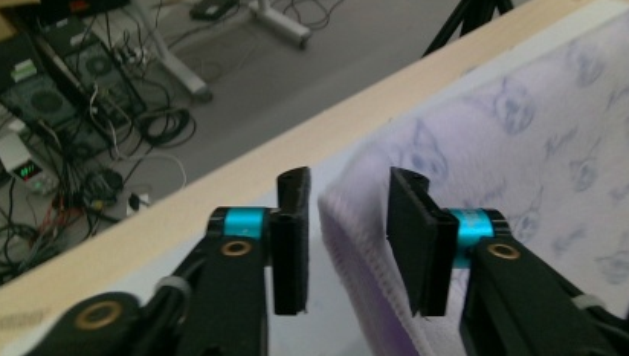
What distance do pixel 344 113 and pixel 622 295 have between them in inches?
11.01

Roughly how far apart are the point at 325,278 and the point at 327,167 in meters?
0.111

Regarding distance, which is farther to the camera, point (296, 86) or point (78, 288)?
point (296, 86)

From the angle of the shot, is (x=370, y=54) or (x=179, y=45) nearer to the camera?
(x=370, y=54)

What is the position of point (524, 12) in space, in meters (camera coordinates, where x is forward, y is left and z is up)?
(0.482, -0.309, 0.243)

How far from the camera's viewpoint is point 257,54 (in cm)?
156.2

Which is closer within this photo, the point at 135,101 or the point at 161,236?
the point at 161,236

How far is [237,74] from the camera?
147.8cm

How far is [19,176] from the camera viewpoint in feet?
3.470

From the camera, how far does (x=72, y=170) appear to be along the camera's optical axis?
113.3 centimetres

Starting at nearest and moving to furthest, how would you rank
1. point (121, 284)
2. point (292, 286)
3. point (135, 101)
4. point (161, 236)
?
point (292, 286) → point (121, 284) → point (161, 236) → point (135, 101)

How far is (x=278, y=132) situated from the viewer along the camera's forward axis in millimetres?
1221

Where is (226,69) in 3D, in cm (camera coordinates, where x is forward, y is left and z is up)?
(150.9, 40.0, 49.5)

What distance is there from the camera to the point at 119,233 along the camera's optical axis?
0.314 m

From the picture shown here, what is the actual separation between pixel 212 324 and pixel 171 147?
128.5 centimetres

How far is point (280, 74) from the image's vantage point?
1.446 m

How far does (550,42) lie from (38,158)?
4.593 feet

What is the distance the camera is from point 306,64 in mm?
1470

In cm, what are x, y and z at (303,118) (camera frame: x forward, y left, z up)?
(125.7, 4.3, 22.6)

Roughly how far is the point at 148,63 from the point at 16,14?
547mm

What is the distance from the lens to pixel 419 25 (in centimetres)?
158.7

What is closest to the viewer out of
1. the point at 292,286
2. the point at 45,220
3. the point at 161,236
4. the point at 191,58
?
the point at 292,286

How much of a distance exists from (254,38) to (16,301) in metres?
1.586
